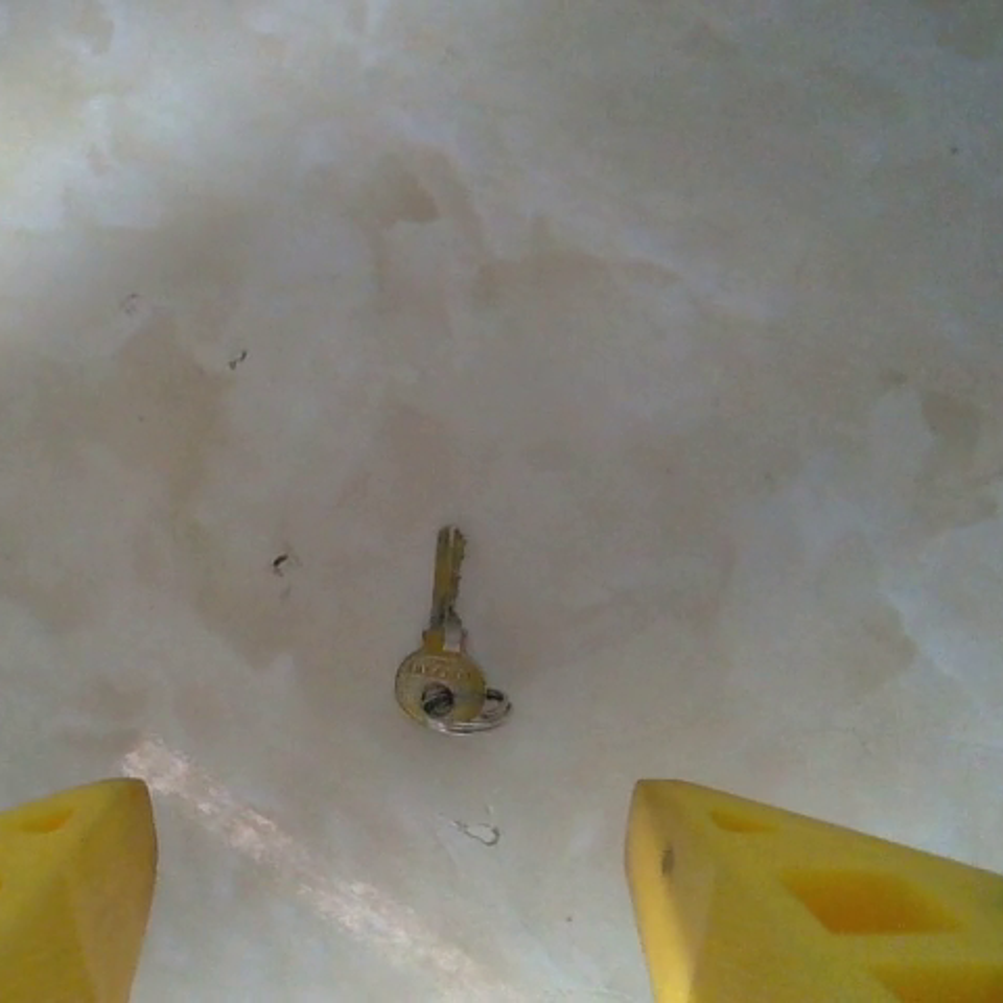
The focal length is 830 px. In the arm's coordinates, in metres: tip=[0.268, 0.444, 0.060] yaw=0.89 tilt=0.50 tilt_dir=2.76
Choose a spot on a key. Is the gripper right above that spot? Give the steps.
Key: at (444, 690)
Where the gripper would land: (435, 723)
Gap right in the image ≈ 0.001 m
Gap up in the image ≈ 0.006 m
Image right, in the arm's axes = (cos(yaw), sin(yaw)) = (cos(0.89), sin(0.89)) = (0.629, 0.777)
Image up, in the arm's axes = (-sin(yaw), cos(yaw)) = (-0.777, 0.629)
Move = gap right × image right + gap up × image up = 0.001 × (0.629, 0.777) + 0.006 × (-0.777, 0.629) = (-0.004, 0.005) m
Goal = tip + move = (0.268, 0.444) + (-0.004, 0.005) = (0.264, 0.449) m
Length of the move = √((-0.004)² + 0.005²) = 0.006 m
Lined up (within 0.02 m)? 0.006 < 0.02, so yes
